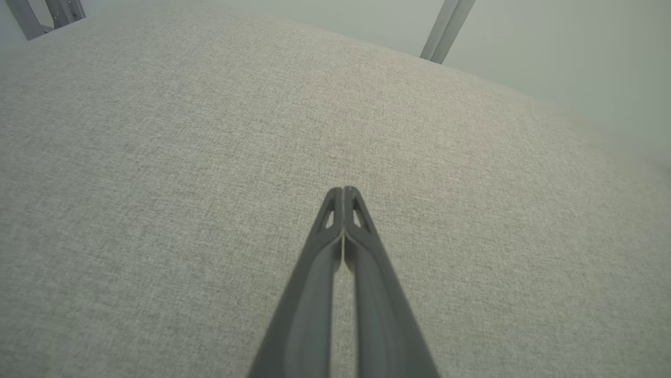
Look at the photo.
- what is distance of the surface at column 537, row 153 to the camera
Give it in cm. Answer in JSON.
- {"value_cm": 25.9}
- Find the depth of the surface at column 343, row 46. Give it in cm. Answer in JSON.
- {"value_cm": 33.7}
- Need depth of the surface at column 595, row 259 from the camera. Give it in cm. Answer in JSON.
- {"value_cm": 18.6}
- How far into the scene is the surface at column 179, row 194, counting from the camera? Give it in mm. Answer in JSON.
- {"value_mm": 149}
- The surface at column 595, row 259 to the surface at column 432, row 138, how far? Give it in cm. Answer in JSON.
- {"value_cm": 15.6}
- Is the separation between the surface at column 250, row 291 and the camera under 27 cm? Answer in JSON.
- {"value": true}
